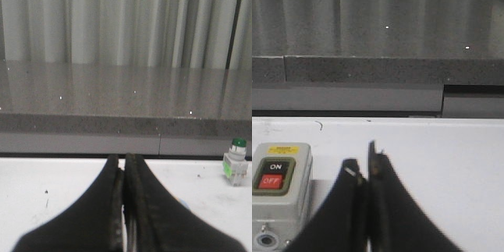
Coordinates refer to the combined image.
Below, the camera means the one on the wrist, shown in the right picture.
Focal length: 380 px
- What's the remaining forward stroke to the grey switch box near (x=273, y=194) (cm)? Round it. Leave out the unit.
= 17
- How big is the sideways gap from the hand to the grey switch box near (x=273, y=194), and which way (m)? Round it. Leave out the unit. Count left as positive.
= +0.08
